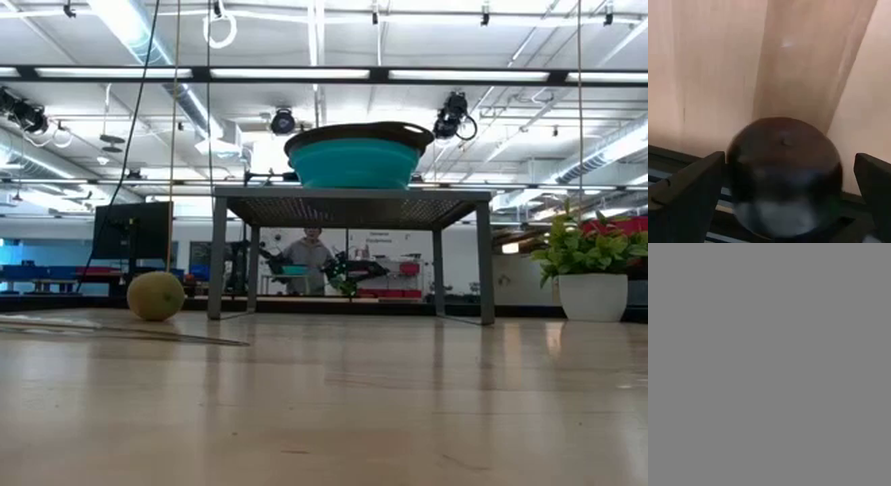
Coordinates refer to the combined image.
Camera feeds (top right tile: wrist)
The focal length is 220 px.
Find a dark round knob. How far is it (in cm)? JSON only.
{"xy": [783, 169], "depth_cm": 9.7}
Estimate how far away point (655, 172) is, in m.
0.135
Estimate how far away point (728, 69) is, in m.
0.111
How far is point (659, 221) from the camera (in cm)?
5.5
